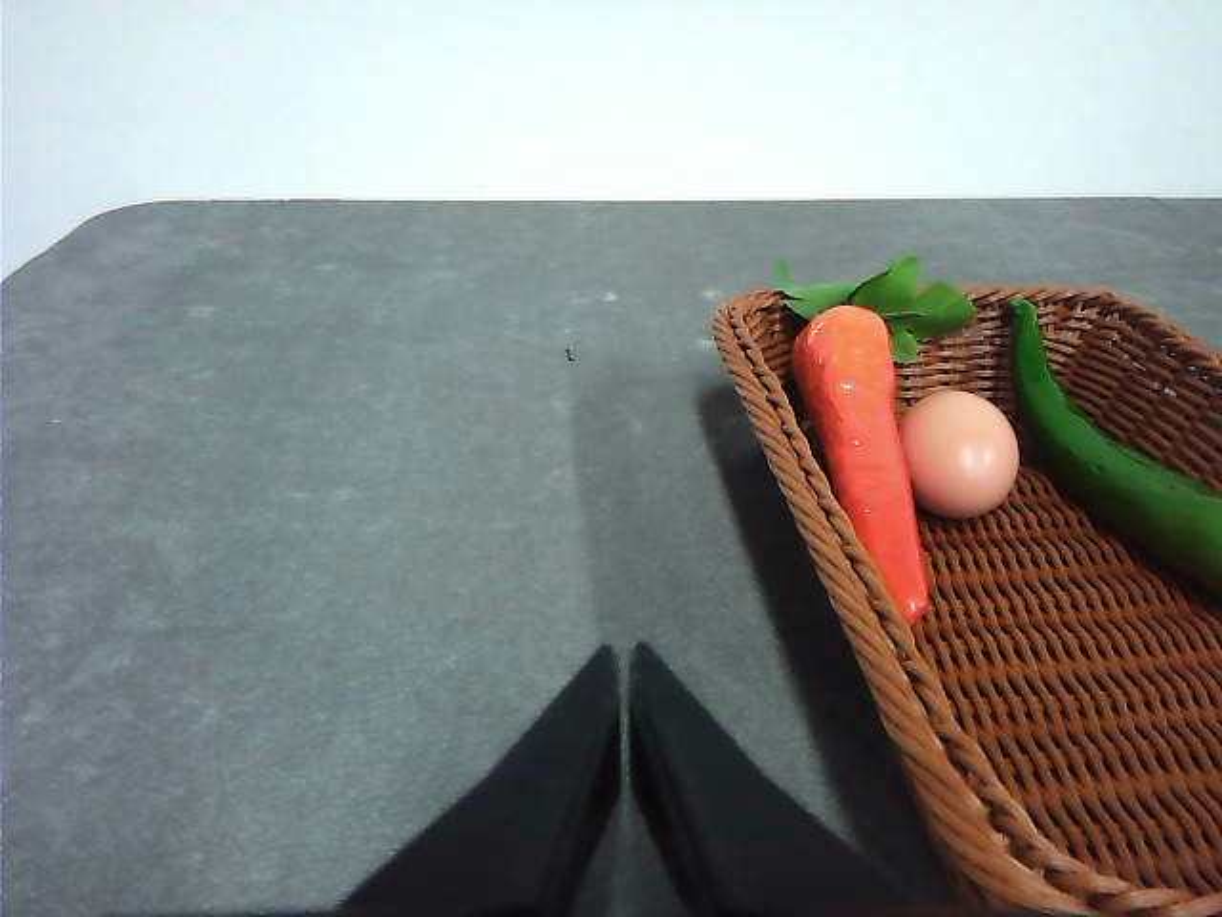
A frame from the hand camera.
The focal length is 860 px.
What's the minimum gripper opening that fits around the pinkish egg? (Unit: millimetres) Return JSON.
Answer:
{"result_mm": 42}
Work out how far the green vegetable at (1169, 514) is from the brown wicker basket at (1051, 702). (Unit: millimetres) Return JSON.
Answer:
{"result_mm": 89}
what is distance of the green vegetable at (1169, 514) to the camera
(Unit: millimetres) Return JSON.
Answer:
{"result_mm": 299}
